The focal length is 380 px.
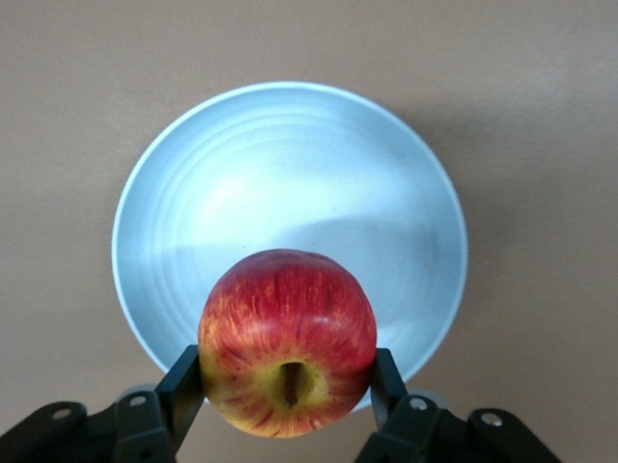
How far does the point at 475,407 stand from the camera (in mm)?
260

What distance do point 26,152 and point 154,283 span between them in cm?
10.6

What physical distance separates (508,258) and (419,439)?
179mm

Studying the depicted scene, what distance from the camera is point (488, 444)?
95 millimetres

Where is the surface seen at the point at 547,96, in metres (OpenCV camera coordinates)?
(0.136, -0.080, 0.214)

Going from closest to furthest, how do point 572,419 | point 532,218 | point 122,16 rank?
point 122,16 < point 532,218 < point 572,419

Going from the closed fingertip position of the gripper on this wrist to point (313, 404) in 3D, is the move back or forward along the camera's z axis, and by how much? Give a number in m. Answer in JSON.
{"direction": "back", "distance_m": 0.029}

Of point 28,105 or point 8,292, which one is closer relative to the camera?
point 28,105

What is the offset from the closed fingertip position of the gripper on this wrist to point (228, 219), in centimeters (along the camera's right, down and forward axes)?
(-3.9, -7.2, 5.5)

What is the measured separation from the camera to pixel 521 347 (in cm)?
25.1

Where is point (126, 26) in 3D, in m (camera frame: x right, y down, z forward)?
(-0.101, -0.115, 0.203)

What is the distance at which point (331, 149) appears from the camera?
0.688 ft

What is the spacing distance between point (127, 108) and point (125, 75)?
1.8 centimetres

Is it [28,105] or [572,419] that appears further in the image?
[572,419]

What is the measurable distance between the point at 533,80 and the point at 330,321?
18.9 centimetres

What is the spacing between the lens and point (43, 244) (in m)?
0.229

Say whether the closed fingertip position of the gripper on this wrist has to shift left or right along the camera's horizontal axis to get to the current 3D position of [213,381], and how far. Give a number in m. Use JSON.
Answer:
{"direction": "left", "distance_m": 0.023}

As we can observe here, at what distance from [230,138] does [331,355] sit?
0.437ft

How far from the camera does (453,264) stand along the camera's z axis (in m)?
0.214

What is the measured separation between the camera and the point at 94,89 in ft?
0.687

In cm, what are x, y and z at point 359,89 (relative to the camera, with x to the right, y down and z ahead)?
(2.7, -8.3, 21.1)

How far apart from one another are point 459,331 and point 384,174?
11.9 centimetres

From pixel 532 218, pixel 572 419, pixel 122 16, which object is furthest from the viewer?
pixel 572 419

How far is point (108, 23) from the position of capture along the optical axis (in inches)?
7.96

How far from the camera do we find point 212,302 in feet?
0.436

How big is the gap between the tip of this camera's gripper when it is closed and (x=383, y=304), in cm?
9.0
